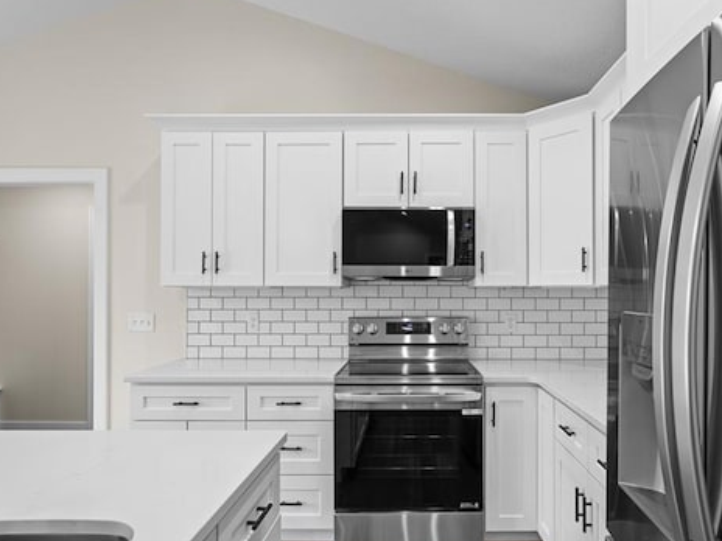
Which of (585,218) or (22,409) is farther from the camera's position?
(22,409)

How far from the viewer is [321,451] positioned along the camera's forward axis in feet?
10.6

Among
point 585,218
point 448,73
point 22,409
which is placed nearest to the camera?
point 585,218

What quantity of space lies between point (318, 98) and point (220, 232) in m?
1.06

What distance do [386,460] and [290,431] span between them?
0.53 meters

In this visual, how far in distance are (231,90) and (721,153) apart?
3611 millimetres

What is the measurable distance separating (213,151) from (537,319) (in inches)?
83.4

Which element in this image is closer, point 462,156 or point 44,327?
point 462,156

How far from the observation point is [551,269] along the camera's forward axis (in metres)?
3.33

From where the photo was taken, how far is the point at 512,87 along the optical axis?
3836 millimetres

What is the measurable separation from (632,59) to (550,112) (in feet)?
6.40

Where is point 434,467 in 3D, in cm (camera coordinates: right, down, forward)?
(37, 97, 308)

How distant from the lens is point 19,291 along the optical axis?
6.02 meters

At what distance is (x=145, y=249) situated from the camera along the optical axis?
159 inches

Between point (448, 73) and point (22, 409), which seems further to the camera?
point (22, 409)

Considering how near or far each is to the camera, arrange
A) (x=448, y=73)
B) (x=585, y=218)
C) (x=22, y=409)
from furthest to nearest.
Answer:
1. (x=22, y=409)
2. (x=448, y=73)
3. (x=585, y=218)

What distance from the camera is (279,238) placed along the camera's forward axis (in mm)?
3578

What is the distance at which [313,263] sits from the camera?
3558 mm

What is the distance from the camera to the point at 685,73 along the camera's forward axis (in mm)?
911

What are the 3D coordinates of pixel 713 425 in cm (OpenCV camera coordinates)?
(45, 20, 76)

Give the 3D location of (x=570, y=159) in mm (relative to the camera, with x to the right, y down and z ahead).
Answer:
(1097, -583, 3254)

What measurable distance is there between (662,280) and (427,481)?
97.1 inches

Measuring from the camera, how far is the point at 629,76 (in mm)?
1457
